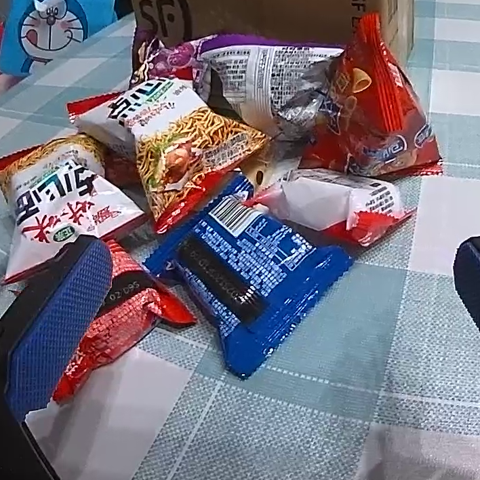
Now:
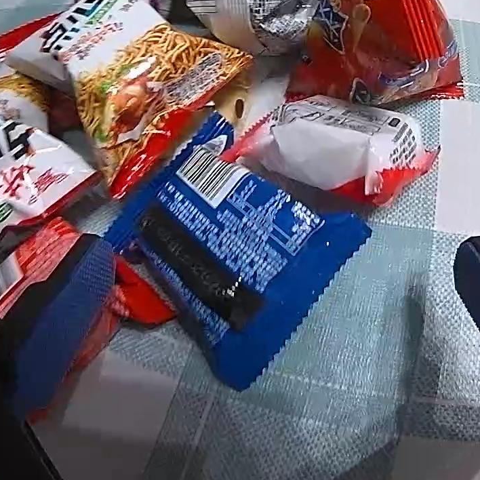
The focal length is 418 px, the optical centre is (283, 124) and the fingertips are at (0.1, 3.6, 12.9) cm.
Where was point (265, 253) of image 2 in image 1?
[270, 267]
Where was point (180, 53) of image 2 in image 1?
[217, 130]
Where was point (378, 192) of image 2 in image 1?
[355, 227]
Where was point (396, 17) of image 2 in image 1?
[373, 104]
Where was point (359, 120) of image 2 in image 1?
[348, 181]
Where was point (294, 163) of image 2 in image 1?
[297, 209]
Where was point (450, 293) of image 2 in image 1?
[422, 316]
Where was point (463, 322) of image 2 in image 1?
[433, 338]
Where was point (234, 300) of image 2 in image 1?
[245, 303]
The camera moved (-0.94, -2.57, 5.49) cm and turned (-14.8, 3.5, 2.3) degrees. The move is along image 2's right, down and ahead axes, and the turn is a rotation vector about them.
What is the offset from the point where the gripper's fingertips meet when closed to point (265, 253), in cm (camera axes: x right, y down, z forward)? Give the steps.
Same point in image 1: (270, 267)
Lens distortion: small
Corrected for the turn = (270, 267) rotated by (14.8, -3.5, -2.3) degrees = (249, 155)
Disparity in y = 155 - 253 = -98 px
Pixels from centre = 155 - 124 = 31 px
Depth = (focal length · move down - pixels from centre · move ahead) / disparity = (418 · (-2.57) - 31 · 5.49) / (-98) = (-1074.26 - 170.19) / (-98) = -1244.45 / (-98) = 12.7 cm
Right of the camera ≈ -0.6 cm
Down from the camera ≈ 4.1 cm
From the fingertips = (right, down, depth) - fingertips = (-0.6, 4.1, 12.7) - (0.1, 3.6, 12.9) = (-0.7, 0.5, -0.2) cm
Between the fingers? yes
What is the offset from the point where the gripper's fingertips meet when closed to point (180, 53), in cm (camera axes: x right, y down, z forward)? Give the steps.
Same point in image 1: (217, 130)
Lens distortion: small
Corrected for the turn = (217, 130) rotated by (14.8, -3.5, -2.3) degrees = (186, 23)
Disparity in y = 23 - 53 = -30 px
Pixels from centre = 23 - 124 = -101 px
Depth = (focal length · move down - pixels from centre · move ahead) / disparity = (418 · (-2.57) - (-101) · 5.49) / (-30) = (-1074.26 - (-554.49)) / (-30) = -519.77 / (-30) = 17.3 cm
Right of the camera ≈ -4.4 cm
Down from the camera ≈ -3.0 cm
From the fingertips = (right, down, depth) - fingertips = (-4.4, -3.0, 17.3) - (0.1, 3.6, 12.9) = (-4.5, -6.6, 4.4) cm
Between the fingers? no
